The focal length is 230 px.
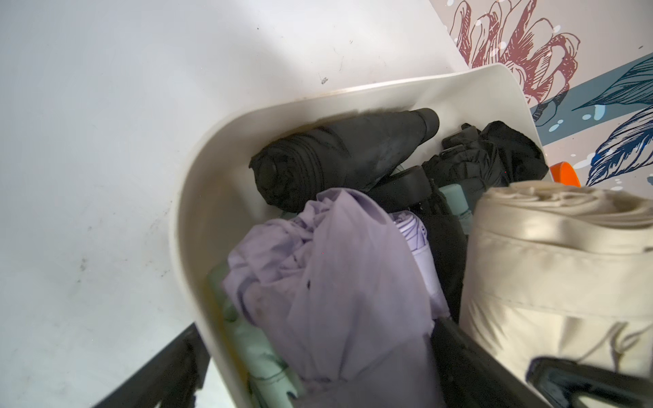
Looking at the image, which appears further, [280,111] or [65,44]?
[65,44]

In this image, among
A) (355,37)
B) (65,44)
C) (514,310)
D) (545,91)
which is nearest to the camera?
(514,310)

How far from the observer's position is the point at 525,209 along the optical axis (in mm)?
97

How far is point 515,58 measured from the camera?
38.7 cm

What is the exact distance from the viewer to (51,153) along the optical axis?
0.114 meters

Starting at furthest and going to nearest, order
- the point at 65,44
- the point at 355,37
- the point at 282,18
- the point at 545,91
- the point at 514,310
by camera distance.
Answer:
1. the point at 545,91
2. the point at 355,37
3. the point at 282,18
4. the point at 65,44
5. the point at 514,310

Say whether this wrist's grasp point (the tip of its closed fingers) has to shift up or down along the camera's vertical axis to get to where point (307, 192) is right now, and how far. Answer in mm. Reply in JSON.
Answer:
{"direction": "up", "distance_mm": 54}

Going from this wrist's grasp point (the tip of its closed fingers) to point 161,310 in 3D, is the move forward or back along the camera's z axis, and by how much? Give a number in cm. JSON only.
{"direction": "forward", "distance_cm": 3.1}

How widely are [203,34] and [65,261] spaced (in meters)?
0.153

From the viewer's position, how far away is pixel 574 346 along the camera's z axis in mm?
94

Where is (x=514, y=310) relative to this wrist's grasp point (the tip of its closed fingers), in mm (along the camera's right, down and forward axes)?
(82, -6, 2)

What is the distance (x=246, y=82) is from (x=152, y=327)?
0.161 metres

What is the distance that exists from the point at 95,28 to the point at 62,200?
0.095 meters

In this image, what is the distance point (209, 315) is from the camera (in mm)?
82

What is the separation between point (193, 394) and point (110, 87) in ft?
0.507

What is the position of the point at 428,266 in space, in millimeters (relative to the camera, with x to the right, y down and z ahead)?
(67, 40, 145)

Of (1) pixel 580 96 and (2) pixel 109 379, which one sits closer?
(2) pixel 109 379

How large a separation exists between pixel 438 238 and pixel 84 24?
25.5 cm

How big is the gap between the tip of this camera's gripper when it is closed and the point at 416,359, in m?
0.037

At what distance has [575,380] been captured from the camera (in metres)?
0.096

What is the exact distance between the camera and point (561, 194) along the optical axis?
0.321 feet

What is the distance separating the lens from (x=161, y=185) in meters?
0.136

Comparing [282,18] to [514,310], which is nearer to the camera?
[514,310]

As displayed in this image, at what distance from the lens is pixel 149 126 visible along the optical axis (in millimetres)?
138

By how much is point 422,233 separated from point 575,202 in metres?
0.068

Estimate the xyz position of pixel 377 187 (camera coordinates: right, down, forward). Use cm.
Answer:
(4.2, -0.9, 17.6)

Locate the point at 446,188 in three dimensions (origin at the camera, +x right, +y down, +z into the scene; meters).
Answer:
(0.114, -0.009, 0.212)
